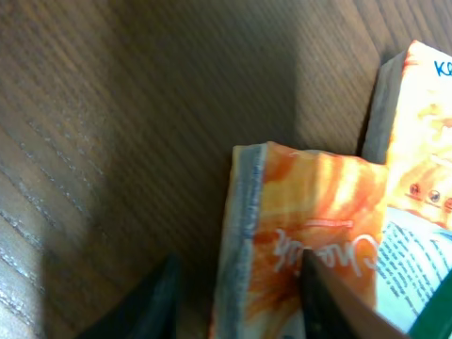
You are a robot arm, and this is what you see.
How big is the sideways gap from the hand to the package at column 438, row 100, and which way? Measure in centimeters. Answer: 8.2 cm right
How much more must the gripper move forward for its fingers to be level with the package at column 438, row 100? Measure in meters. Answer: 0.050 m
